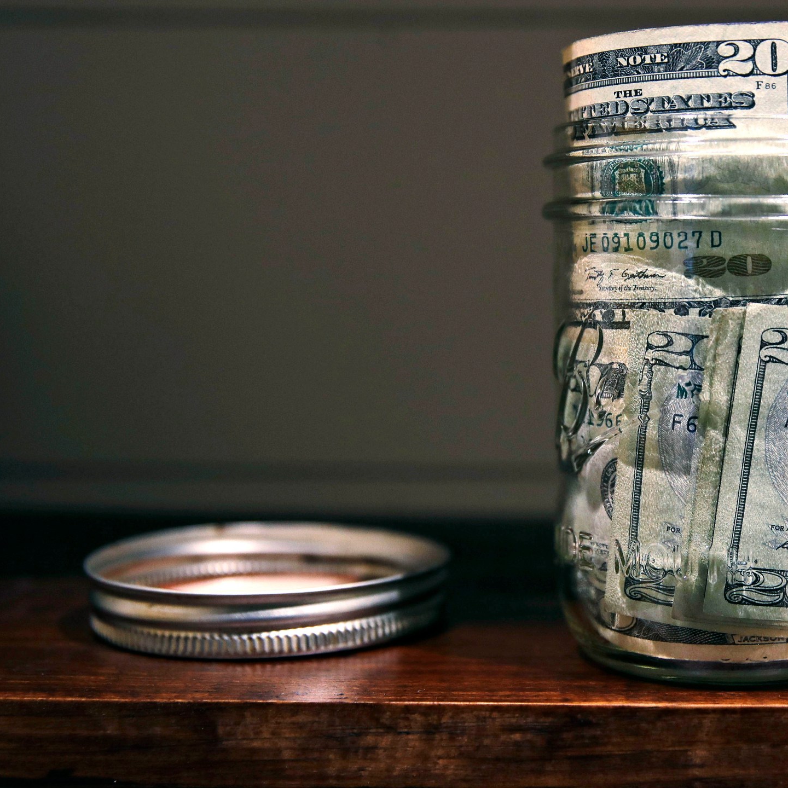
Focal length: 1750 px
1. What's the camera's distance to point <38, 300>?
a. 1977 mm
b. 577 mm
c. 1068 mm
b.
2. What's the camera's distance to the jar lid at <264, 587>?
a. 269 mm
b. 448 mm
b.
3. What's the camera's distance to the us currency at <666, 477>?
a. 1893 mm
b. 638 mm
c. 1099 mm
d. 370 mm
d.
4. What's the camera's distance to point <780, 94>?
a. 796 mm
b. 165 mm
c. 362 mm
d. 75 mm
c.
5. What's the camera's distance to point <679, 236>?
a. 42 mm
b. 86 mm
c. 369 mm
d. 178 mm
c.
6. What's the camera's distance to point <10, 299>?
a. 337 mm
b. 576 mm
b.
